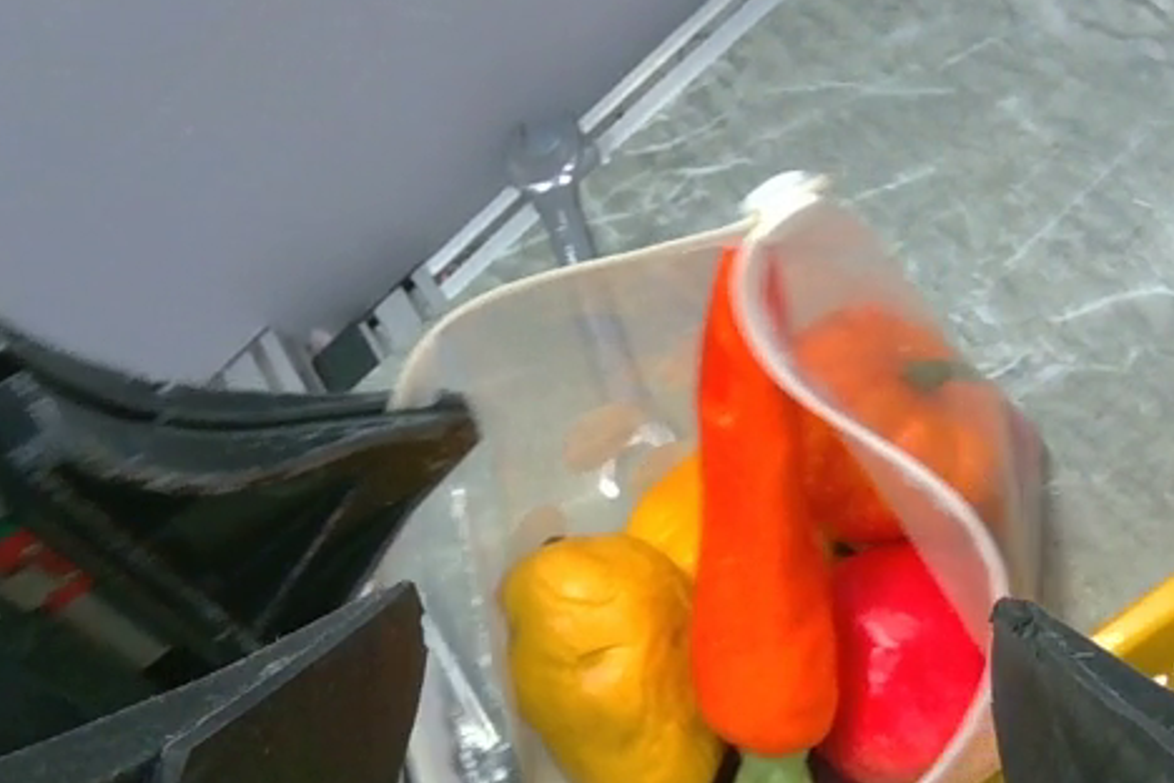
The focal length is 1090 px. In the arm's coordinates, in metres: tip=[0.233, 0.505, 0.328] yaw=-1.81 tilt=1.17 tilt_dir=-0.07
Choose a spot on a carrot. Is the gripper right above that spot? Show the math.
Carrot: at (763, 596)
Where the gripper would land: (1029, 722)
Offset right in the image ~ -0.041 m
Offset up in the image ~ 0.025 m
Image right, in the arm's axes = (cos(yaw), sin(yaw)) = (cos(-1.81), sin(-1.81)) = (-0.237, -0.972)
Image up, in the arm's axes = (-sin(yaw), cos(yaw)) = (0.972, -0.237)
Move = offset right * image right + offset up * image up = -0.041 * (-0.237, -0.972) + 0.025 * (0.972, -0.237) = (0.034, 0.034) m
New position = tip + move = (0.233, 0.505) + (0.034, 0.034) = (0.267, 0.539) m
Distance to move = sqrt(0.034**2 + 0.034**2) = 0.048 m
Lined up (within 0.02 m)? 0.048 >= 0.02, so no
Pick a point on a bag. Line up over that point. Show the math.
Bag: at (563, 350)
Where the gripper would land: (1029, 722)
Offset right in the image ~ -0.095 m
Offset up in the image ~ 0.096 m
Image right, in the arm's axes = (cos(yaw), sin(yaw)) = (cos(-1.81), sin(-1.81)) = (-0.237, -0.972)
Image up, in the arm's axes = (-sin(yaw), cos(yaw)) = (0.972, -0.237)
Move = offset right * image right + offset up * image up = -0.095 * (-0.237, -0.972) + 0.096 * (0.972, -0.237) = (0.116, 0.070) m
New position = tip + move = (0.233, 0.505) + (0.116, 0.070) = (0.349, 0.575) m
Distance to move = sqrt(0.116**2 + 0.070**2) = 0.135 m
Already lined up (within 0.02 m)? 0.135 >= 0.02, so no
